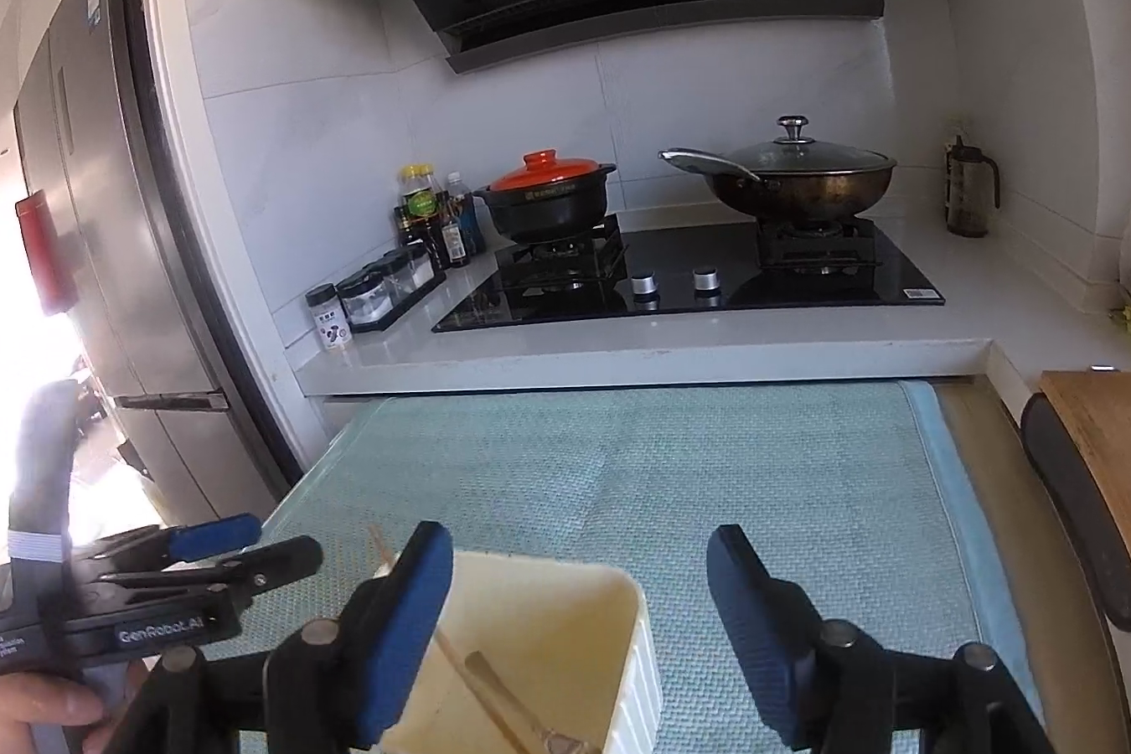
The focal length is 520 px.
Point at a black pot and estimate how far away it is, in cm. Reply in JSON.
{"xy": [563, 209], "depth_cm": 78.6}
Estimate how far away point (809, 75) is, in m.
0.806
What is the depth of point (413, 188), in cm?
105.8
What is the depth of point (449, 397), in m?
0.706
